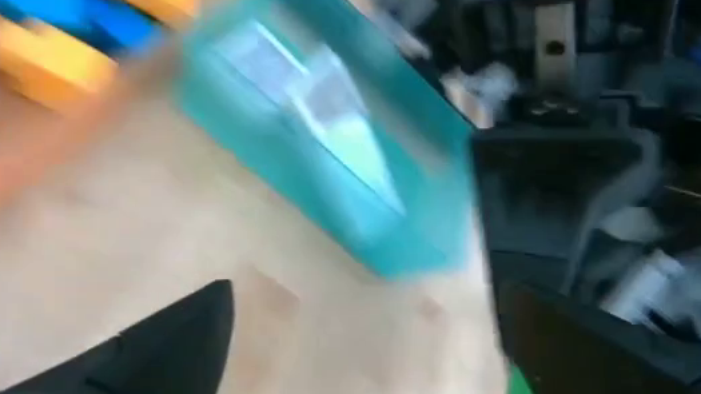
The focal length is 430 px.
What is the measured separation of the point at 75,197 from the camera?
0.228m

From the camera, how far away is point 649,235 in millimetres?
179

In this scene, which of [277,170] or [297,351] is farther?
[277,170]

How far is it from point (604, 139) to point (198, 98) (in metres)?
0.245

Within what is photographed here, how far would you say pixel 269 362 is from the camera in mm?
254

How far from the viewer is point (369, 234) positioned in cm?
33.2

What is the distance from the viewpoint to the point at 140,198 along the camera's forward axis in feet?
0.826

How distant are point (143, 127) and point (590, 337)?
276 millimetres

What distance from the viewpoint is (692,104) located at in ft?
0.533

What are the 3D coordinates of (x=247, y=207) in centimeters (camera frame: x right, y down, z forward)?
(-7.2, 0.8, 29.9)

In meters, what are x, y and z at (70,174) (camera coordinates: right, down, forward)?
(-0.157, -0.013, 0.232)

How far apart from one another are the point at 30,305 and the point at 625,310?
0.260 m

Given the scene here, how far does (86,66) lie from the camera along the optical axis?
234mm

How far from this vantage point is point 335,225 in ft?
1.097

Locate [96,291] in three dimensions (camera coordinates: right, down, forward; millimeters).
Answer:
(-131, 49, 212)

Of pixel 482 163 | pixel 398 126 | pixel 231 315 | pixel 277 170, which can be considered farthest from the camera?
pixel 398 126

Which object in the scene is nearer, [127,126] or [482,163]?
[482,163]

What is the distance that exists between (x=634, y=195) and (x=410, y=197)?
0.272 m

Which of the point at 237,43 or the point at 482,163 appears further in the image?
the point at 237,43

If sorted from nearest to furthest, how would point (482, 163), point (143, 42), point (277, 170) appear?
point (482, 163), point (143, 42), point (277, 170)

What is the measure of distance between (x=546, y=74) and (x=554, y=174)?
3.5 cm

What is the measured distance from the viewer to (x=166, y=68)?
298mm

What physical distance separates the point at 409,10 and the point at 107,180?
0.389 meters
